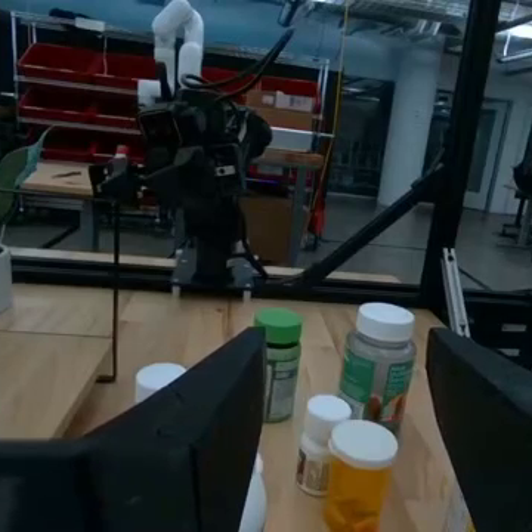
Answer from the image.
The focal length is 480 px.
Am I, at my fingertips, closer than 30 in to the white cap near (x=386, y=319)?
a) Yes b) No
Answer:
a)
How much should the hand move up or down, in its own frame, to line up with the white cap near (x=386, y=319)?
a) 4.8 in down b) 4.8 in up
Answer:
a)
